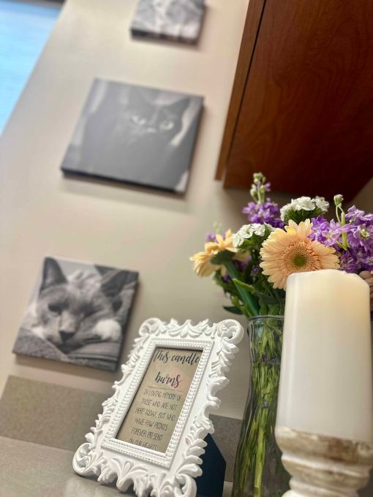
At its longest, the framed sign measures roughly 9.1 inches.
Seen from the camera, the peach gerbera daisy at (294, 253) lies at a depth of 29.6 inches.
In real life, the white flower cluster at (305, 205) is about 2.4 inches long.
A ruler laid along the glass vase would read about 8.5 inches.
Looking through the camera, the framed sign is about 30.5 inches away.
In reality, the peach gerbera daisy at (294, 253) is 3.4 inches wide.
